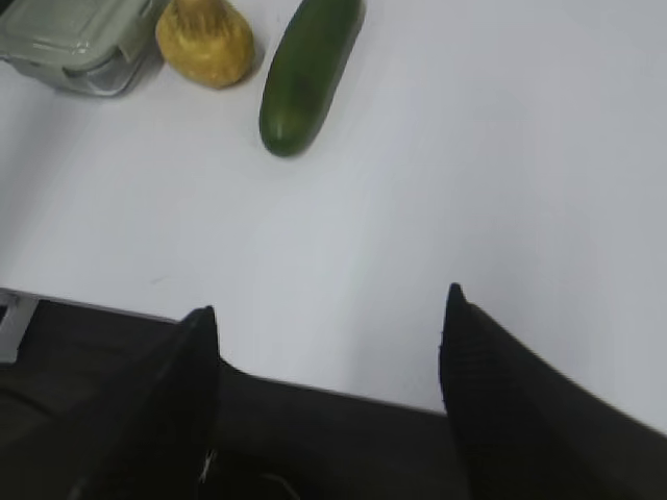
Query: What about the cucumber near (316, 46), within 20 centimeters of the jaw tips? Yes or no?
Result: No
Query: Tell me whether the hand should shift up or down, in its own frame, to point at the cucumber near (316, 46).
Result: Up
